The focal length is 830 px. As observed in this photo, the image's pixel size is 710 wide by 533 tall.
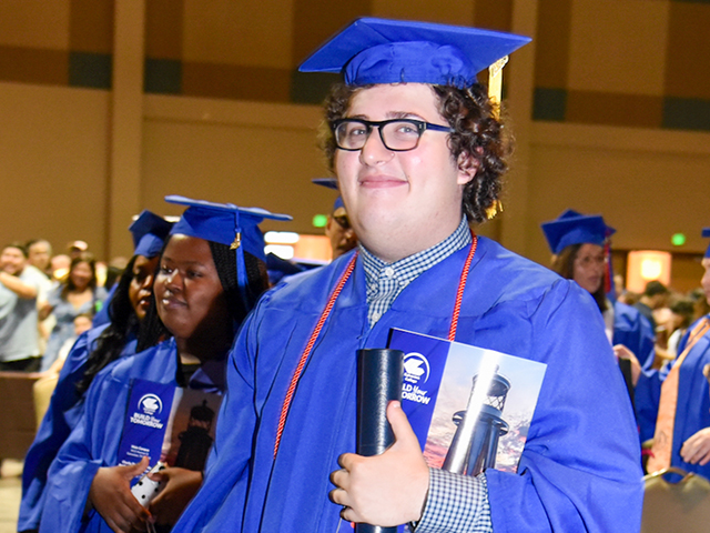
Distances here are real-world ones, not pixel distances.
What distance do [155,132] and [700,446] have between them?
10791 millimetres

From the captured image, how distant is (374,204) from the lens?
1.46 m

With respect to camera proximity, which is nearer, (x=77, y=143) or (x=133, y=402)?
(x=133, y=402)

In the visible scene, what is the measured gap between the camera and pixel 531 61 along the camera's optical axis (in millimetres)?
13595

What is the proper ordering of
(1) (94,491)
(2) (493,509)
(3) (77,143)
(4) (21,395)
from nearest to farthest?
(2) (493,509), (1) (94,491), (4) (21,395), (3) (77,143)

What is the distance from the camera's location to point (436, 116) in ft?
4.94

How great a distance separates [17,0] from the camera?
1277cm

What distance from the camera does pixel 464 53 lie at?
159 centimetres

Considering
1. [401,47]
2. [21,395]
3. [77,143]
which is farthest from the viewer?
[77,143]

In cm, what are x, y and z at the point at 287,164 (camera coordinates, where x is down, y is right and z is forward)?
(-163, -108, 1337)

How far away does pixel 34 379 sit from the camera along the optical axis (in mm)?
6508

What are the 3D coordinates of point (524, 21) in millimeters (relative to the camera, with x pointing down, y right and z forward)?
(-3994, 2763, 13534)

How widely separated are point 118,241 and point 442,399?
39.5ft

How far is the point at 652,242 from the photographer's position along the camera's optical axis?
1427 cm

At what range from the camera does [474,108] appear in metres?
1.56

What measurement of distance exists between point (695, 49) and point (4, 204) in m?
11.6

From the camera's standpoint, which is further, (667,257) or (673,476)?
(667,257)

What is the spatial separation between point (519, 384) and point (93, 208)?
40.8 feet

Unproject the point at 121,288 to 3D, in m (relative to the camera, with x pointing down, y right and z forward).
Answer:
(0.09, -1.01, 3.60)

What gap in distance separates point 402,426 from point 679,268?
1436 cm

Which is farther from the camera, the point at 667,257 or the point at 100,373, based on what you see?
the point at 667,257

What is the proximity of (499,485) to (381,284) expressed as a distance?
1.51 feet

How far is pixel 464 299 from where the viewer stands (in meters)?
1.45
